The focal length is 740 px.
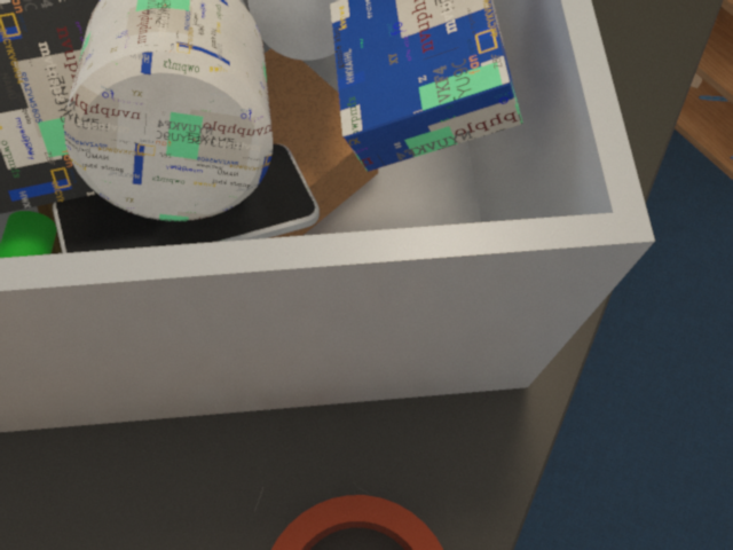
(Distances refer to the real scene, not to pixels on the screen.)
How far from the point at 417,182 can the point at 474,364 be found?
0.167m

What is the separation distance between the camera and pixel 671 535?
1307 millimetres

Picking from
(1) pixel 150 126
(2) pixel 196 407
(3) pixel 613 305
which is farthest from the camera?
(3) pixel 613 305

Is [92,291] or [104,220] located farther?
[104,220]

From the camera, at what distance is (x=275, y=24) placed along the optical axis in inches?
15.15

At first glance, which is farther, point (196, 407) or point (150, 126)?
point (196, 407)

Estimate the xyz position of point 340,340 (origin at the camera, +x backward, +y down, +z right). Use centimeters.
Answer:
(-35.2, 3.1, -1.2)

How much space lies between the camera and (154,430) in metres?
0.463

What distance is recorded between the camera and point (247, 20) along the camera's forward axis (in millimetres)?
360

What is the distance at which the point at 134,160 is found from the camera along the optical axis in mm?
321

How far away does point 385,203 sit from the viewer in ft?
1.720

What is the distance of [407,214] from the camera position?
1.709 ft

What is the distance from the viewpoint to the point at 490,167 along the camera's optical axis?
0.477 meters

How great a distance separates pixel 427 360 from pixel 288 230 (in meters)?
0.111

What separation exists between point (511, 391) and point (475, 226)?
0.745 feet

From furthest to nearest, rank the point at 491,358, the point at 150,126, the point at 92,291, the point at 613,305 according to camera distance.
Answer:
1. the point at 613,305
2. the point at 491,358
3. the point at 150,126
4. the point at 92,291

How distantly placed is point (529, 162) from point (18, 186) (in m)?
0.283

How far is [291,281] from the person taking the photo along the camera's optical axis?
279 mm

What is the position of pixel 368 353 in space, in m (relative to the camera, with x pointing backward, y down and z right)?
(-0.375, 0.040, 0.001)

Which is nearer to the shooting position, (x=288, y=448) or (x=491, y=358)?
(x=491, y=358)

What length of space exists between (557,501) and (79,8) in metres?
1.192

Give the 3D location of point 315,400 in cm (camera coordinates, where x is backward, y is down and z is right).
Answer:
(-45.8, 7.8, -3.2)

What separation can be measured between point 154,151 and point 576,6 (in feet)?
0.631
